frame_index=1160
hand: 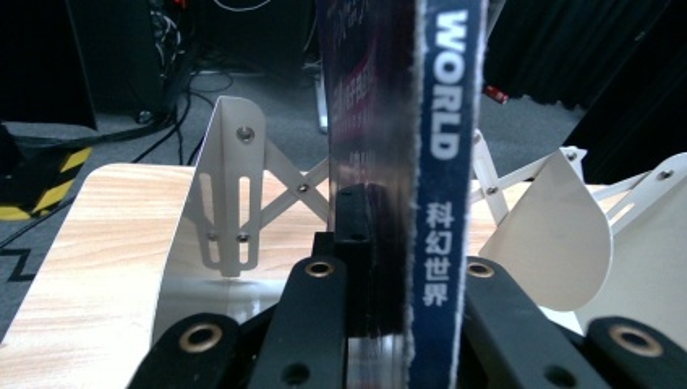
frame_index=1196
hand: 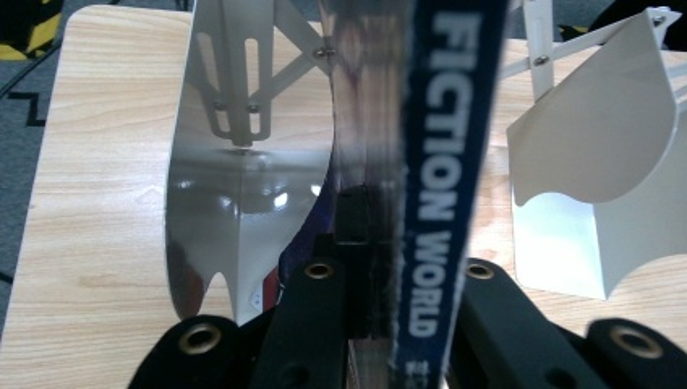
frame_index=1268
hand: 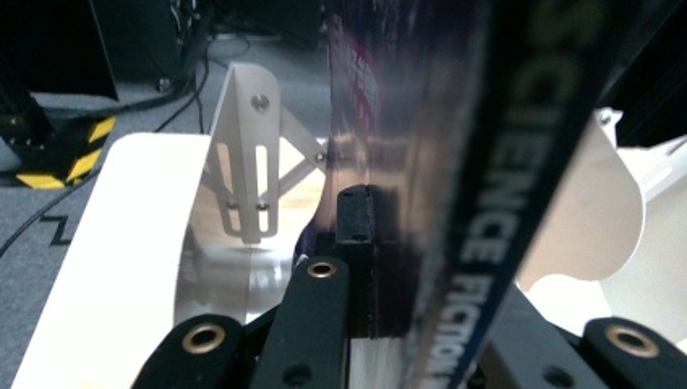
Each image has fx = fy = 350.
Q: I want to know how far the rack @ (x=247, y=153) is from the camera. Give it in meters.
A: 0.214 m.
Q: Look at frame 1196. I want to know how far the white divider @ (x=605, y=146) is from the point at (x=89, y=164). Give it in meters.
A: 0.348 m.
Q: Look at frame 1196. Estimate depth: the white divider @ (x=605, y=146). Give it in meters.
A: 0.214 m.
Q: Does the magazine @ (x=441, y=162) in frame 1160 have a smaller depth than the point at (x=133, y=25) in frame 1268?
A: Yes.
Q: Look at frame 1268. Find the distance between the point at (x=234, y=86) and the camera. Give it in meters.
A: 0.176 m.
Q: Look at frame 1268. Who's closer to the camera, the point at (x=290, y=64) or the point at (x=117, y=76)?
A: The point at (x=117, y=76).
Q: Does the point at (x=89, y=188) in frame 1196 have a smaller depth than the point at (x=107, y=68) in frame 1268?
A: Yes.
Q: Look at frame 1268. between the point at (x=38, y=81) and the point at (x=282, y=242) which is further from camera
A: The point at (x=38, y=81).
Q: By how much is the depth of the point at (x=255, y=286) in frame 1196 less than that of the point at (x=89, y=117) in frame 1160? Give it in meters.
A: 0.857 m.
